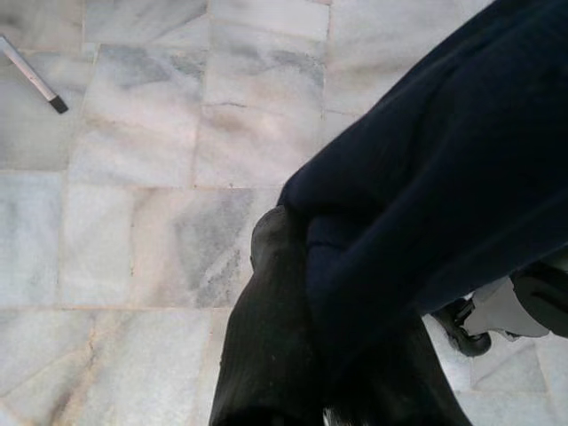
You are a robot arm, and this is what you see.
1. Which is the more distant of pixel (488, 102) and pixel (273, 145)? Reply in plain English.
Pixel (273, 145).
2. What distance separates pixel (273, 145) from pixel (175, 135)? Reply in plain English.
Looks like 21.6 cm.
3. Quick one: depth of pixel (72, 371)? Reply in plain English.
64.1 cm.
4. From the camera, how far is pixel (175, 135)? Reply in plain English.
Pixel (175, 135) sits about 77.4 cm away.
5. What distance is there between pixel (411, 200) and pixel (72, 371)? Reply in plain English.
Best guess: 74.9 cm.
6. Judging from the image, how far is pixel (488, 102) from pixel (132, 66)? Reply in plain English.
90.9 cm or so.
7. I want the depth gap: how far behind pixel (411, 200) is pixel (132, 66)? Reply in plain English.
About 73.8 cm.
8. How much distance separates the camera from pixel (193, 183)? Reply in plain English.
Looks like 74.2 cm.
